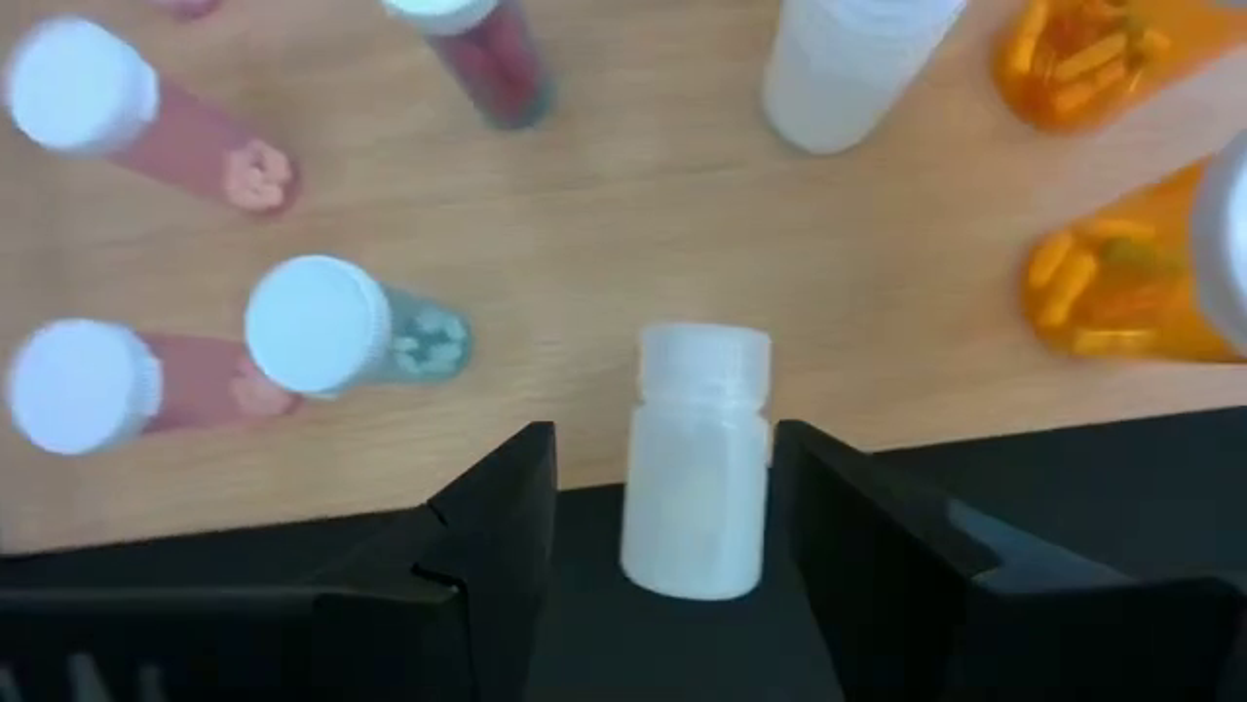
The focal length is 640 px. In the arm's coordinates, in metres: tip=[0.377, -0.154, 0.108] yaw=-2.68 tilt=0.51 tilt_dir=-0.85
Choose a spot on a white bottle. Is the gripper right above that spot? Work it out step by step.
White bottle: pixel (696, 459)
Going straight down, the gripper lands at: (685, 452)
Error right in the image: about 0.003 m
Error up in the image: about -0.001 m
Image right, in the arm's axes = (cos(yaw), sin(yaw)) = (cos(-2.68), sin(-2.68)) = (-0.895, -0.445)
Image up, in the arm's axes = (-sin(yaw), cos(yaw)) = (0.445, -0.895)
Move = error right * image right + error up * image up = 0.003 * (-0.895, -0.445) + (-0.001) * (0.445, -0.895) = (-0.003, 0.000) m
Goal = tip + move = (0.377, -0.154) + (-0.003, 0.000) = (0.374, -0.154) m
Length of the move = sqrt((-0.003)^2 + 0.000^2) = 0.003 m
Lined up (within 0.02 m)? 0.003 < 0.02, so yes
